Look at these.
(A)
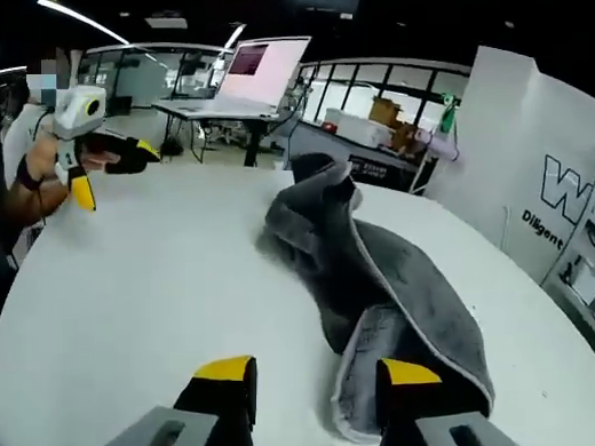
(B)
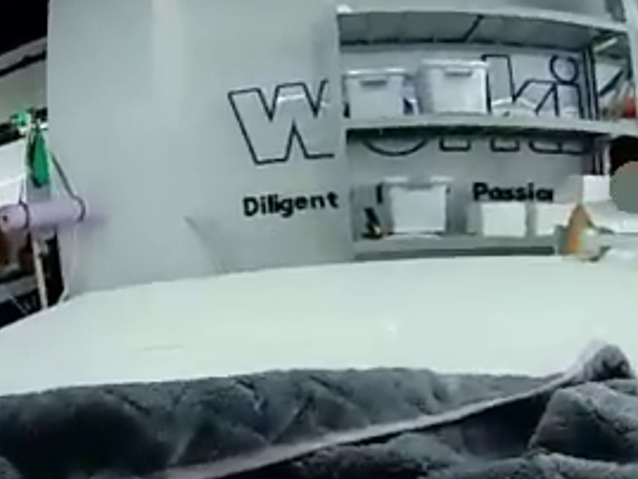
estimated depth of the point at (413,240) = 223 cm
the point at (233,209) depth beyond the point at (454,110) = 75 cm
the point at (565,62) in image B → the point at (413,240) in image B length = 159 cm
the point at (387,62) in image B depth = 270 cm
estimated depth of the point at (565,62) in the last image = 266 cm
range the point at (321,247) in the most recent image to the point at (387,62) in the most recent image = 113 cm
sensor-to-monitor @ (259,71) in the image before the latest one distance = 60 cm
